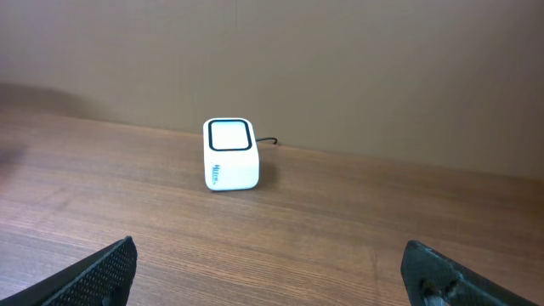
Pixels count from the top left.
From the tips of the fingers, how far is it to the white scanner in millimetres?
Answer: Around 361 mm
